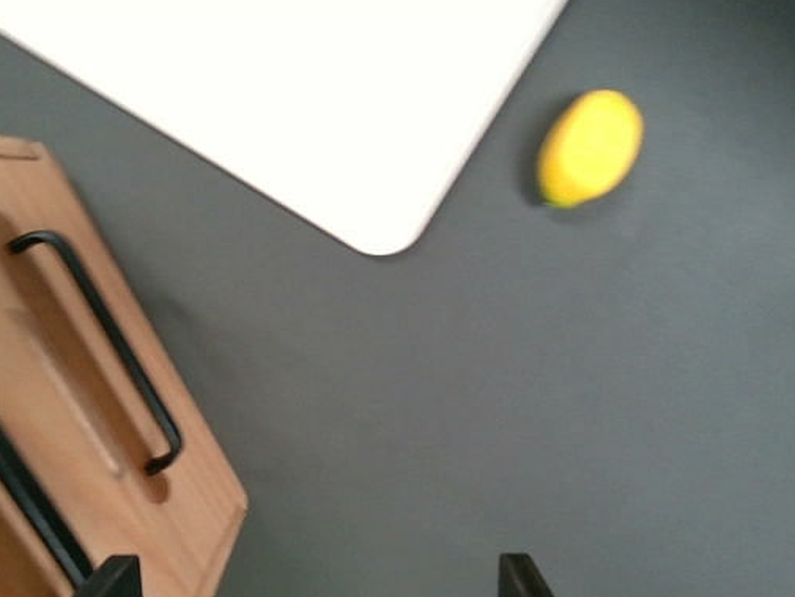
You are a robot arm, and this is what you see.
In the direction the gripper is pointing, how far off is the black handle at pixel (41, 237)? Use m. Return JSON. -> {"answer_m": 0.221}
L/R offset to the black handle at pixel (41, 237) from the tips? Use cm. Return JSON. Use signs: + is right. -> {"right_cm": -17.8}
